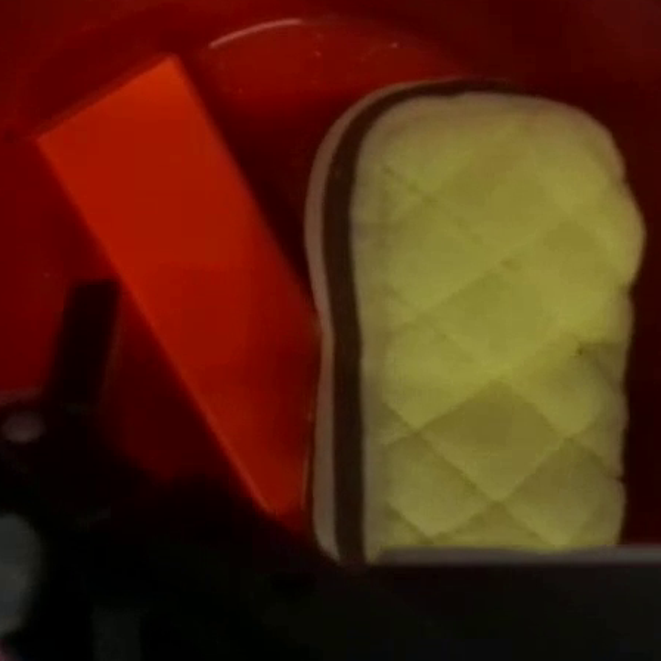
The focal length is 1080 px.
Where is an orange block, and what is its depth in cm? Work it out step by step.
Location: (140, 160)
Opposite edges: (154, 334), (284, 258)
Size in pixels = sqrt((284 - 154)**2 + (334 - 258)**2) = 151 px
Actual size ~ 2.8 cm
Depth = focal length * actual size / size in pixels = 1080 * 2.8 / 151 = 20.0 cm
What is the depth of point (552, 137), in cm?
15.6
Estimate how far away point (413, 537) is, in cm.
15.8
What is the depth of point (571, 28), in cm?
17.5
